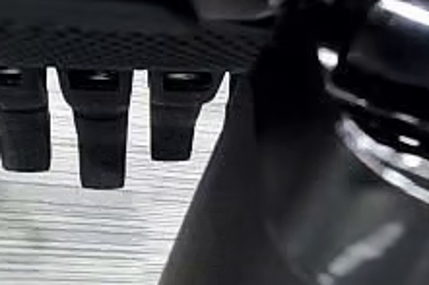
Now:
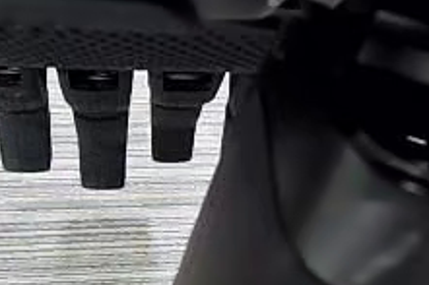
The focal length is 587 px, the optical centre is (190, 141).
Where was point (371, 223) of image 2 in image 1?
moved
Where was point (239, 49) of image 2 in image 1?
on the gripper
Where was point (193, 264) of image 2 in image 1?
on the gripper
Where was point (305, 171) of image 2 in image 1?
on the gripper
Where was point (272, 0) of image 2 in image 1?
on the gripper
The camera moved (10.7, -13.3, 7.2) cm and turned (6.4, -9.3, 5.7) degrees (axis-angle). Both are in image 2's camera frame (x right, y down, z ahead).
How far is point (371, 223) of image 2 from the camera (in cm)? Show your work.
Same point in image 1: it moved, so can't triangulate
Depth by eye ≈ 7.2 cm
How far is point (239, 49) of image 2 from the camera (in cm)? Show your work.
Same point in image 1: it moves with the camera, so can't triangulate
Depth by eye ≈ 7.8 cm
